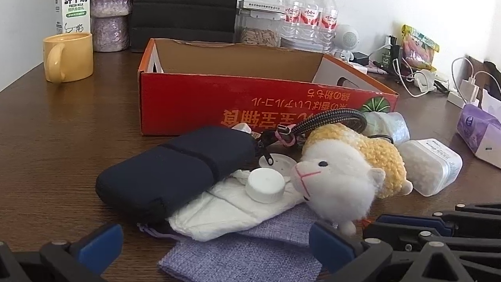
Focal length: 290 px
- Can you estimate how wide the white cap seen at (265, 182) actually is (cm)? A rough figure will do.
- 3 cm.
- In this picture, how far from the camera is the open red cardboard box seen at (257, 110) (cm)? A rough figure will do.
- 31 cm.
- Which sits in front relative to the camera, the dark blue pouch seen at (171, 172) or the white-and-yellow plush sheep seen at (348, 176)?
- The white-and-yellow plush sheep.
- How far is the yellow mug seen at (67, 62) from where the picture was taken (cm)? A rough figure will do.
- 43 cm.
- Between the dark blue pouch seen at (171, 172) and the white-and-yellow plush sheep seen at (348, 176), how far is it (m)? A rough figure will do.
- 0.12 m.
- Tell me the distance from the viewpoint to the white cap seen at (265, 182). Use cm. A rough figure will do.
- 21 cm.
